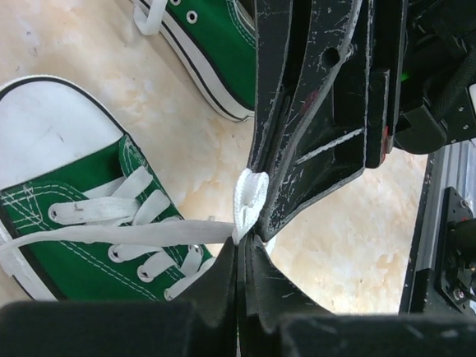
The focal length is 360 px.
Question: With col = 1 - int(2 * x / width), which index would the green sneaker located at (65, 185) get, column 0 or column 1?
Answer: column 1

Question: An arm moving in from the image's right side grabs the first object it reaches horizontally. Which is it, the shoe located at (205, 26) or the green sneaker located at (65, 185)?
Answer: the shoe

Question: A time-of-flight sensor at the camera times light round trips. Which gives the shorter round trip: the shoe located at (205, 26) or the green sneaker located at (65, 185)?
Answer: the green sneaker

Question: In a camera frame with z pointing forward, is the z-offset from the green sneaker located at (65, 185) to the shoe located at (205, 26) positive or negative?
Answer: positive

